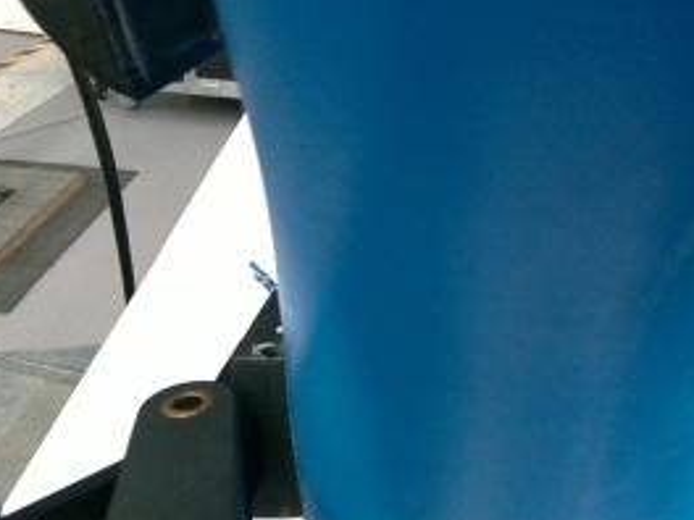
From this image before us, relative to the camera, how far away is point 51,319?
1245 mm

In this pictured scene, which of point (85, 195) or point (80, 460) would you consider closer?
point (80, 460)

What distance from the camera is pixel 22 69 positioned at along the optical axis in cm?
239.6

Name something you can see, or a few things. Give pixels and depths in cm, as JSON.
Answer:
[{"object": "bottle", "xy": [529, 242], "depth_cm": 4.5}]

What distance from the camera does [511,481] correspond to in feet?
0.191

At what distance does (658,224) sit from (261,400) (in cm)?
6.0

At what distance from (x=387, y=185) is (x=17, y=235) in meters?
1.580

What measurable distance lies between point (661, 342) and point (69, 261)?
4.935ft

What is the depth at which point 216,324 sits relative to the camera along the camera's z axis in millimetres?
261

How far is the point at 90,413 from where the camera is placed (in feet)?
0.734

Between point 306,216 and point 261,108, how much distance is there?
0.033 ft

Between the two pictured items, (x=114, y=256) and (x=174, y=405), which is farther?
(x=114, y=256)

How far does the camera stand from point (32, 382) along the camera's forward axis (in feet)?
1.187

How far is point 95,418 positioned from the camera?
0.221 metres

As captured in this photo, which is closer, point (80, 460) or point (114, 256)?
point (80, 460)

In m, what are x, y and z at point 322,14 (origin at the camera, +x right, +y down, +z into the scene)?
(-0.002, -0.017, 0.041)

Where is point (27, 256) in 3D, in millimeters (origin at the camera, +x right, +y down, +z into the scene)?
(-730, -8, 1410)

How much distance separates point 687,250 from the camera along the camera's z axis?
0.142 ft
